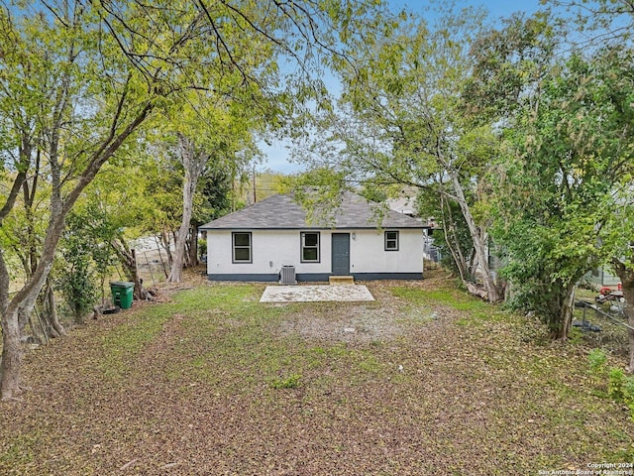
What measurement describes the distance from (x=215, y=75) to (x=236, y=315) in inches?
238

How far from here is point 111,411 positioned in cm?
426

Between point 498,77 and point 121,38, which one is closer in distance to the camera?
point 121,38

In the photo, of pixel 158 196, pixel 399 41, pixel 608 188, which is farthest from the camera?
pixel 158 196

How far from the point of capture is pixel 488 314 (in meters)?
8.69

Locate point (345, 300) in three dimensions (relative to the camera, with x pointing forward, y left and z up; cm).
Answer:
(1030, -84, -187)

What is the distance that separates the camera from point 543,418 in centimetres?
394

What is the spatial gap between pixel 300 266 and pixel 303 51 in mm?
10654

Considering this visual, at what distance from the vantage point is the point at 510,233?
6.07m

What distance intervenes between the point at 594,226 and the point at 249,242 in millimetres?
11027

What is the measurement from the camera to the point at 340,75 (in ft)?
12.5

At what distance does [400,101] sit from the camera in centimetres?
964

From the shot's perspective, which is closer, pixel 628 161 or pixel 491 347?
pixel 628 161

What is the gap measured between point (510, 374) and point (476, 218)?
6.07 m

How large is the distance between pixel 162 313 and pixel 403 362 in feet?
20.9

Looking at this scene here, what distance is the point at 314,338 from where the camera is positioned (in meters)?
6.92

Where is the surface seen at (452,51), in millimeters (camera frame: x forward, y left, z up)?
(9055, -3525, 4868)

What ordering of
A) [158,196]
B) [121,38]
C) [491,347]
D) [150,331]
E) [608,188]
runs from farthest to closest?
[158,196]
[150,331]
[491,347]
[608,188]
[121,38]

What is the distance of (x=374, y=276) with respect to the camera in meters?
13.9

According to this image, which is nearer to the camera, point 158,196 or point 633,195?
point 633,195

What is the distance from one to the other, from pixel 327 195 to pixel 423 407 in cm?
763

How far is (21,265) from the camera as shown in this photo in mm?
6602

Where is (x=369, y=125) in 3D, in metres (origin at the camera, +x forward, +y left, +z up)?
(10.29, -1.57, 3.33)
